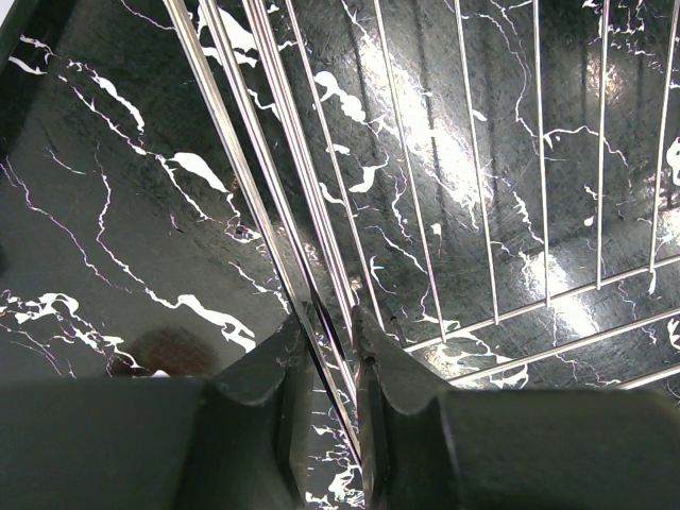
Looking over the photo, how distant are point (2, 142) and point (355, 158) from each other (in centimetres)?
15.1

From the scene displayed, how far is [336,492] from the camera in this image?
29.9 cm

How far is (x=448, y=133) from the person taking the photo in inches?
7.83

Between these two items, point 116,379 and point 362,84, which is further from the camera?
point 362,84

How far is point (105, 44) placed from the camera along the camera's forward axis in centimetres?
16.3

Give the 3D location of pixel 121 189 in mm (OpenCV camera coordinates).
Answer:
(-100, -32, 187)

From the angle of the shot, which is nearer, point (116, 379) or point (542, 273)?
point (116, 379)

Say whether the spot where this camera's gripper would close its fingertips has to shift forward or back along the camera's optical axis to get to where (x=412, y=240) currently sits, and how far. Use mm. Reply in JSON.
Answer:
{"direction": "forward", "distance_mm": 72}

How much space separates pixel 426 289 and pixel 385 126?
0.308ft

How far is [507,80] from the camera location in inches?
7.57

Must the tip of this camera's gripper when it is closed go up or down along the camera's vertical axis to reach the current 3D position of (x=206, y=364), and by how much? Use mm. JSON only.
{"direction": "down", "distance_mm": 41}

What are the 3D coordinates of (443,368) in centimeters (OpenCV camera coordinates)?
(6.5, 6.9, 26.3)

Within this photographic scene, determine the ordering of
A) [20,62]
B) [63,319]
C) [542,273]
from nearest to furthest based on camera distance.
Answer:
[20,62] → [63,319] → [542,273]

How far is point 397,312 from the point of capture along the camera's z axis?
23.9 centimetres

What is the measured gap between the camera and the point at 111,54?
16.4cm

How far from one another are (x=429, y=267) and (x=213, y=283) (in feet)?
0.382

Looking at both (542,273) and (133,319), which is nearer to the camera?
(133,319)

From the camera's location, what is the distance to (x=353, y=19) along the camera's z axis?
0.172 meters

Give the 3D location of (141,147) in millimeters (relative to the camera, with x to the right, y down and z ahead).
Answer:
(-88, -49, 181)

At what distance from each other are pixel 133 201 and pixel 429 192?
143 mm

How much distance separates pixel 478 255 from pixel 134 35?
7.62 inches

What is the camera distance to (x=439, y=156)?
0.666 ft

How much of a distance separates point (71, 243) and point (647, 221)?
0.310m

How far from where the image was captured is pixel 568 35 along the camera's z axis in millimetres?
188

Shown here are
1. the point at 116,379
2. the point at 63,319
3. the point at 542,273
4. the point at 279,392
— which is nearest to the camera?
the point at 116,379

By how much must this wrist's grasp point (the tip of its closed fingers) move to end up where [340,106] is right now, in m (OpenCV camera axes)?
(0.001, -0.088, 0.037)

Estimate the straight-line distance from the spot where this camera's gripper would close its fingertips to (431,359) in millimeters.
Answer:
131
